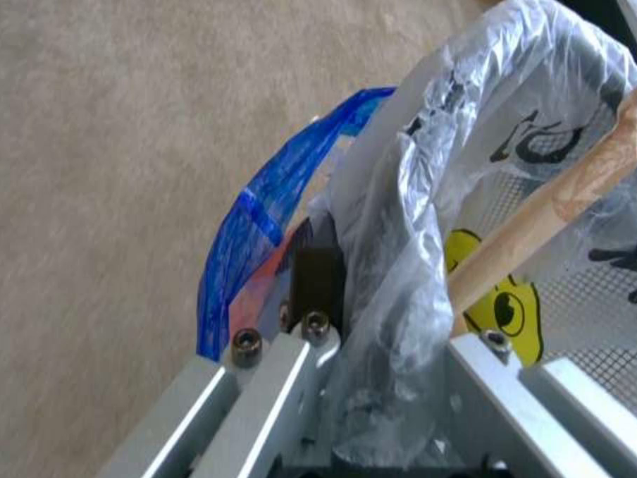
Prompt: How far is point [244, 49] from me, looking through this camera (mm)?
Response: 608 millimetres.

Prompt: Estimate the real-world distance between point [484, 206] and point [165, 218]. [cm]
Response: 37.6 centimetres.

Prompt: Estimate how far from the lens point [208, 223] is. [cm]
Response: 47.6 centimetres.

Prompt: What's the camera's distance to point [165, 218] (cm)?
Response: 44.4 centimetres.

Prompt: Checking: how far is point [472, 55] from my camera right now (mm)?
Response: 153 millimetres.

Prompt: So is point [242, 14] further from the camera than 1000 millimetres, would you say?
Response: No.

